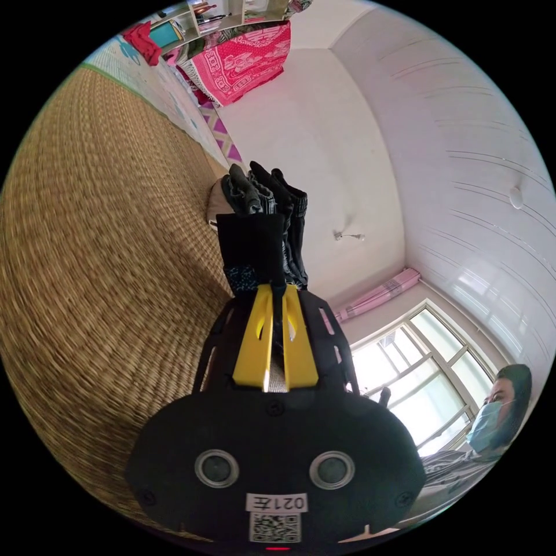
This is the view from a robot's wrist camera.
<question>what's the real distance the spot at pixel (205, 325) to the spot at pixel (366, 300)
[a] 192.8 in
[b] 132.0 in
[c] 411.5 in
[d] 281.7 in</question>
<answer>b</answer>
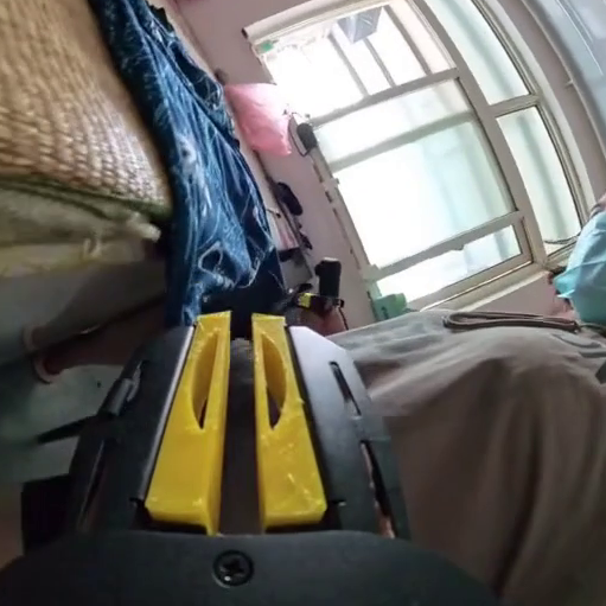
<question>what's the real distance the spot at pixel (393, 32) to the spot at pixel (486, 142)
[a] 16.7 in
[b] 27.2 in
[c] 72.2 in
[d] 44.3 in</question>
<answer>d</answer>
